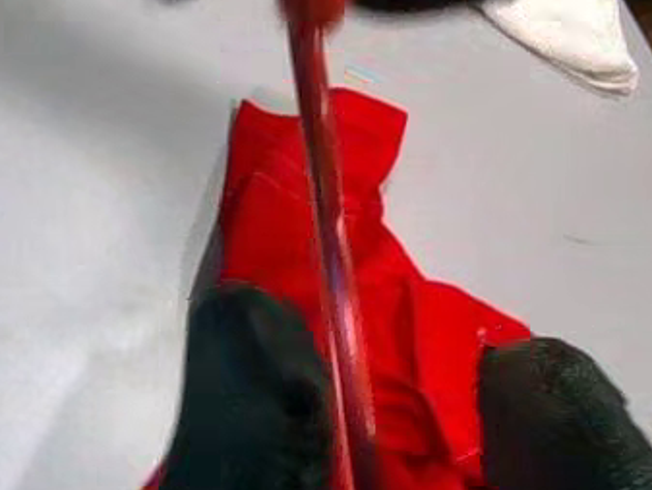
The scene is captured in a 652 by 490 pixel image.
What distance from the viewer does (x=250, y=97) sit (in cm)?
42.6

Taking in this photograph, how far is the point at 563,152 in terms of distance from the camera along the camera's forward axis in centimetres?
57.9

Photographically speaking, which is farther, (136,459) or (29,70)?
(29,70)

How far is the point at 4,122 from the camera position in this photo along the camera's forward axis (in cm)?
33.6

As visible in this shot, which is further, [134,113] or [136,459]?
[134,113]

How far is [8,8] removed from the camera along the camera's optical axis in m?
0.373

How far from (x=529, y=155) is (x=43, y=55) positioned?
1.068 feet

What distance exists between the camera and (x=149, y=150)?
367 mm

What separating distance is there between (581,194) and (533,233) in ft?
0.278

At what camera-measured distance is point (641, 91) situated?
28.41 inches

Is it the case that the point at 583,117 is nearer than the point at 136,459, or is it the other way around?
the point at 136,459

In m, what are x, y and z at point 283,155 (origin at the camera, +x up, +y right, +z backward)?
(0.042, -0.020, -0.379)

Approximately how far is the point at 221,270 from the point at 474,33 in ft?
1.158

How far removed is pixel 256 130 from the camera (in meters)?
0.403

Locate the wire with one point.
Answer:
(339,378)

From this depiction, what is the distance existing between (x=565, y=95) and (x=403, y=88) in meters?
0.191

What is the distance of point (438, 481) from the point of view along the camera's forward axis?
25.4cm

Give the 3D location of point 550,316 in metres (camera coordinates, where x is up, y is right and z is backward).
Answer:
(-0.042, 0.131, -0.455)
